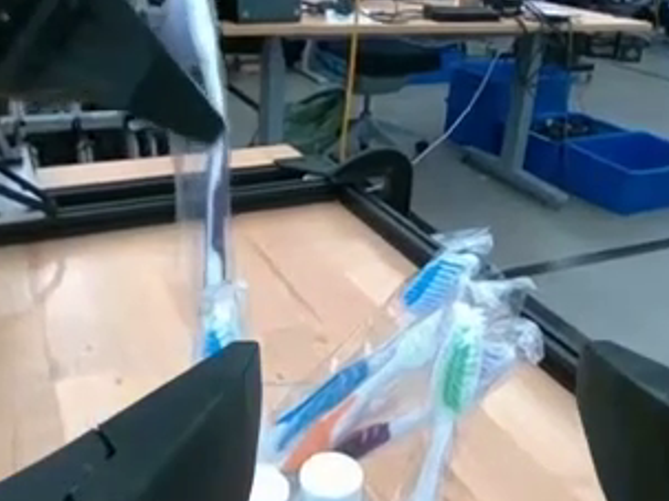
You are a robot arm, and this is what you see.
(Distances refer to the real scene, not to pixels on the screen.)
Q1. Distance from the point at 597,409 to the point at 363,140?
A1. 3.15 m.

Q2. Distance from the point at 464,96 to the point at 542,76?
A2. 0.36 m.

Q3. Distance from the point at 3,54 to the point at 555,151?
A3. 3.03 m.

